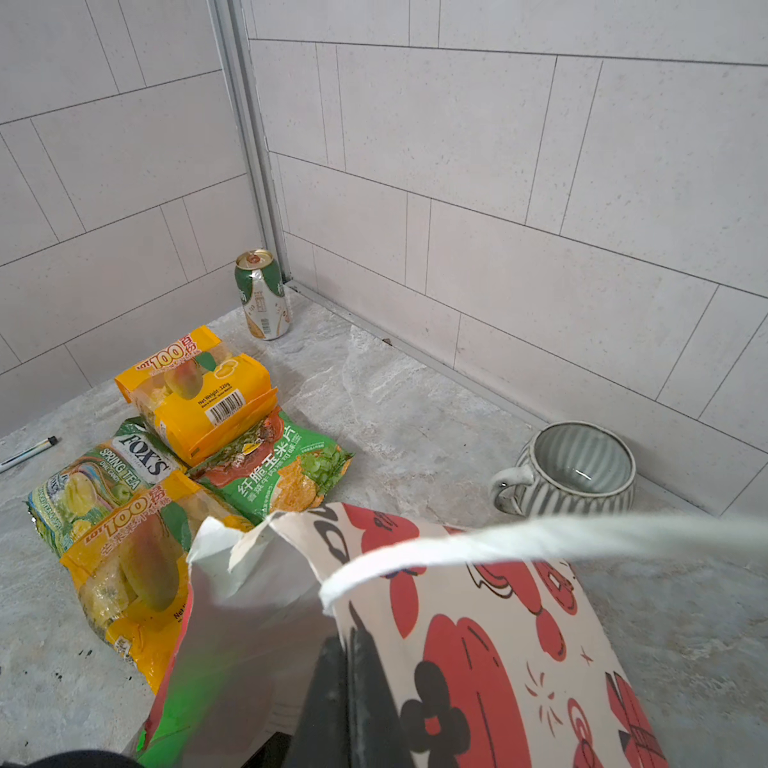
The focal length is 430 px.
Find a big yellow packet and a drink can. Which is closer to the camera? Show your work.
Big yellow packet: pixel (200, 390), depth ≈ 49.9 cm
Drink can: pixel (260, 276), depth ≈ 60.2 cm
Compare the depths: 49.9 < 60.2
Answer: big yellow packet
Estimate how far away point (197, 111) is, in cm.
63.1
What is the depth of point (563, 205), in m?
0.406
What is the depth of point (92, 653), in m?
0.390
